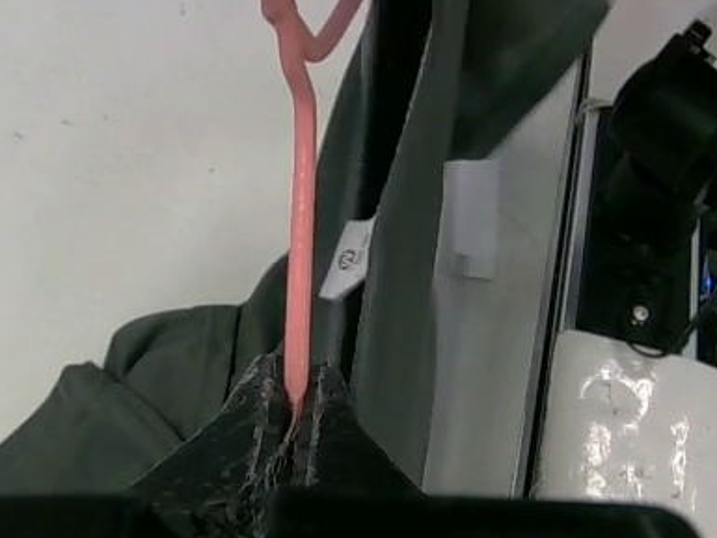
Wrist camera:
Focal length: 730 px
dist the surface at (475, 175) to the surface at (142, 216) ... 24 centimetres
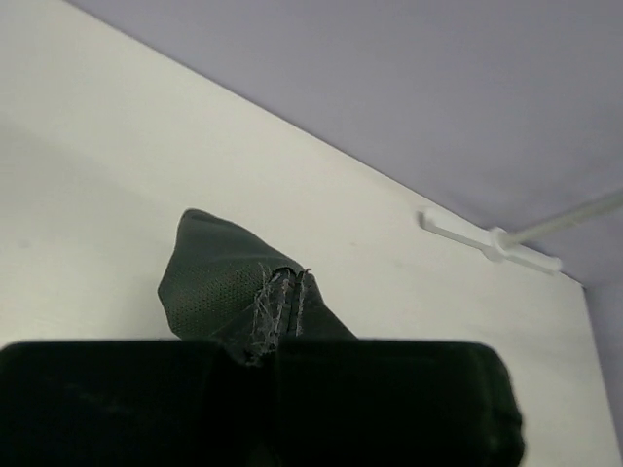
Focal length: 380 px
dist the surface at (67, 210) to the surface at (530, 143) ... 56 centimetres
